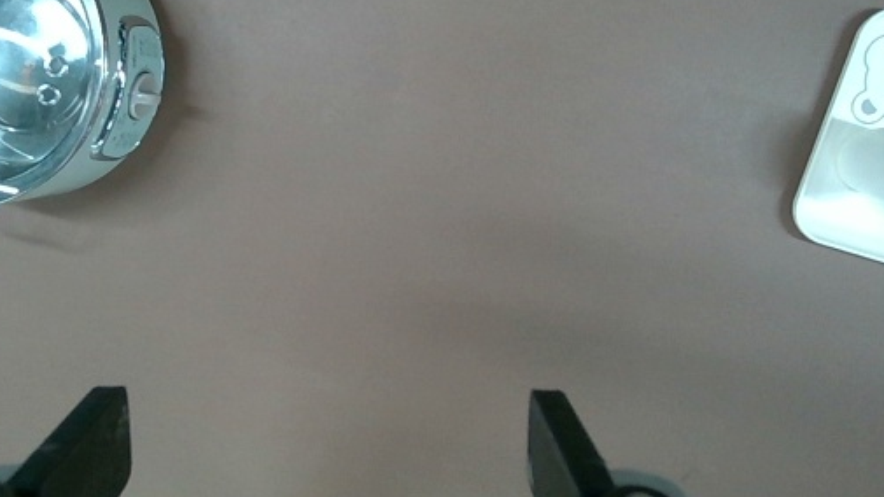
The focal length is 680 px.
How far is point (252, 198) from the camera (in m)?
0.652
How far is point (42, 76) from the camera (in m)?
0.588
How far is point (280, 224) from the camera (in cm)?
65.3
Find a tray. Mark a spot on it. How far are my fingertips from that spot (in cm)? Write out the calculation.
Where the fingertips would meet: pixel (328, 426), depth ≈ 16.4 cm
Tray: pixel (856, 224), depth ≈ 61.6 cm
Forward = object depth - fingertip depth = 61.6 - 16.4 = 45.2 cm
Right of the fingertips ≈ 45.5 cm
Down from the fingertips ≈ -1.2 cm
Total distance = √(forward² + right² + down²) = √(45.2² + 45.5² + (-1.2)²) = 64.1 cm
